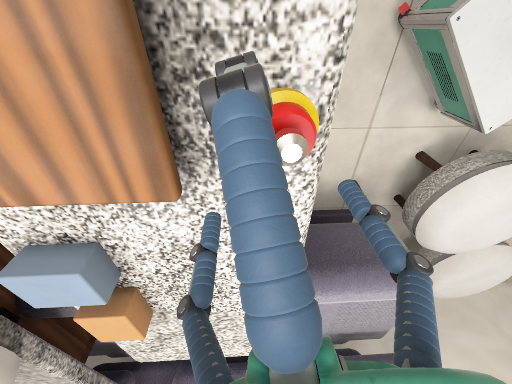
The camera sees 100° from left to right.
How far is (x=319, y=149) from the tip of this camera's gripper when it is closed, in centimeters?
8.4

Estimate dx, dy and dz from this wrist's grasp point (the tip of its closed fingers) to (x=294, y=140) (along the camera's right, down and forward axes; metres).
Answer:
(0.018, -0.020, -0.017)

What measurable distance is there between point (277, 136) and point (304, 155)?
0.085 feet

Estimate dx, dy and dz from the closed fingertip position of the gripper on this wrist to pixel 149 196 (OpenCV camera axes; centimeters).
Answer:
(-11.0, 2.2, 2.5)

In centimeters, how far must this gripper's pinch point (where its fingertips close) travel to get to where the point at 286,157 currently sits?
1.9

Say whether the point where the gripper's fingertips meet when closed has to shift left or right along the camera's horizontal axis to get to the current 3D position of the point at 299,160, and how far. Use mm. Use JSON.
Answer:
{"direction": "right", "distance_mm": 24}

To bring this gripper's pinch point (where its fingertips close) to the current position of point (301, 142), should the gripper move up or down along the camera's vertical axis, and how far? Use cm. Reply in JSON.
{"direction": "up", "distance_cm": 1.9}

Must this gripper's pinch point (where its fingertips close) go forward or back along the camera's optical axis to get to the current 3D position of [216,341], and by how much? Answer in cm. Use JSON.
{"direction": "back", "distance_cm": 6.0}

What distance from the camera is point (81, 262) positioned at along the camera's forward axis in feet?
0.89

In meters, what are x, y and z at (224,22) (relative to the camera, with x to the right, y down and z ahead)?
(-0.023, -0.124, 0.157)

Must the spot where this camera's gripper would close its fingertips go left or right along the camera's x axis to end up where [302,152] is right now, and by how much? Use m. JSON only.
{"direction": "right", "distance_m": 0.025}

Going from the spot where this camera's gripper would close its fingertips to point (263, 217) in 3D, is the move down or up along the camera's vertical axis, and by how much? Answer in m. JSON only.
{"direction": "down", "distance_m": 0.023}

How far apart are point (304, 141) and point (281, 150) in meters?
0.02

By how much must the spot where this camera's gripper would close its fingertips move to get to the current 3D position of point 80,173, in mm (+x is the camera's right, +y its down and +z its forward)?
(-159, 2, 6)

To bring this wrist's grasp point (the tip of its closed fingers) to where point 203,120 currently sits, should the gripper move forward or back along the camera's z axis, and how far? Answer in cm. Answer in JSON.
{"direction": "forward", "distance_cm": 2.6}

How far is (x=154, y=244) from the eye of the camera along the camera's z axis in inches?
12.05

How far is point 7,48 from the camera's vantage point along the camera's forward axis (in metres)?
0.13

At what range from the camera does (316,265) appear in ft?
2.95

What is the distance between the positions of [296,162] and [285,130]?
2.6 cm

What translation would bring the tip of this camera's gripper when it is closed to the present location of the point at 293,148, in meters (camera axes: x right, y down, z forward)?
(0.018, -0.015, -0.015)
